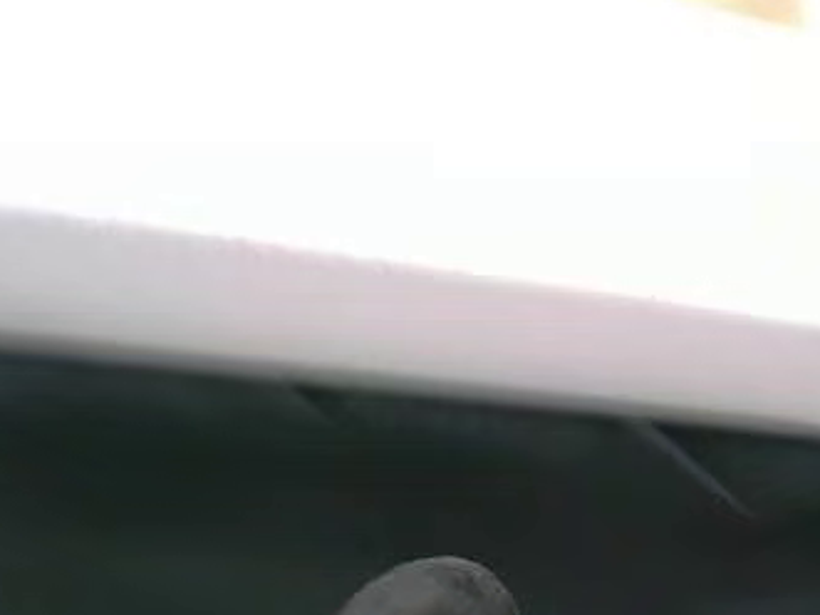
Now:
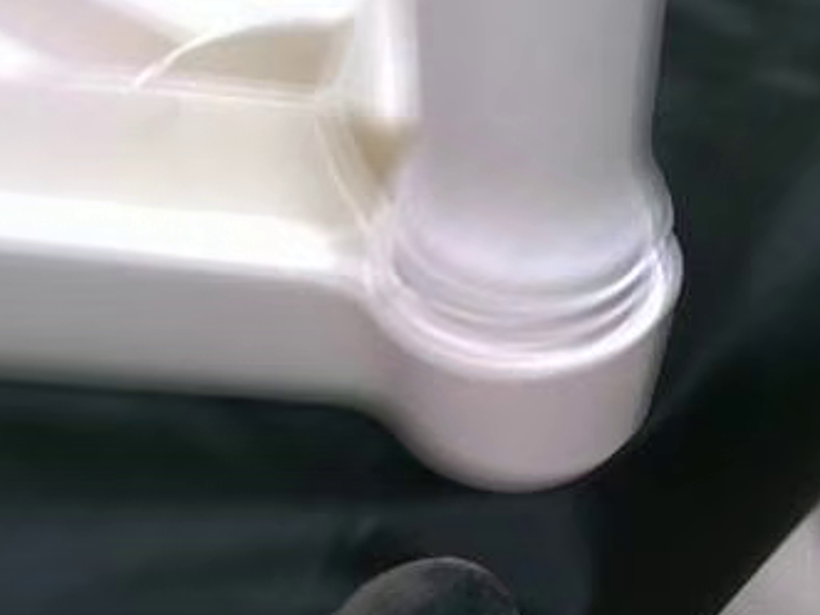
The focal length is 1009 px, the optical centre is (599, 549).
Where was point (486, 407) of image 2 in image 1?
out of view
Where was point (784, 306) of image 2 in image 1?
out of view
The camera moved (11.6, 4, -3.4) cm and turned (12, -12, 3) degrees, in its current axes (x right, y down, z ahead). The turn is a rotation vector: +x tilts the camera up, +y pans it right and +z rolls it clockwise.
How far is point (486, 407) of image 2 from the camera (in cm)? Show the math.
Same point in image 1: out of view, so can't triangulate
Depth by eye ≈ 16.4 cm
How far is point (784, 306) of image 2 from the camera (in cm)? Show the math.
Same point in image 1: out of view, so can't triangulate
Depth by eye ≈ 21.0 cm
